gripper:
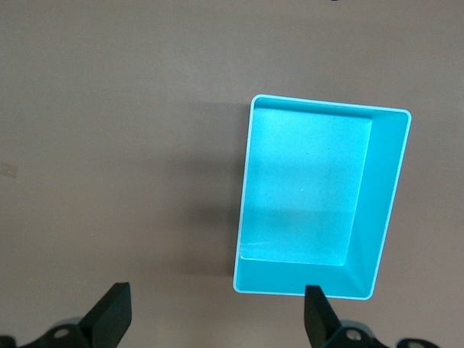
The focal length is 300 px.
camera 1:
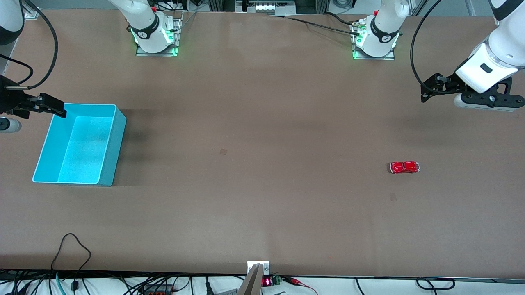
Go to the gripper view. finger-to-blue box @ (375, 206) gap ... 0.421 metres
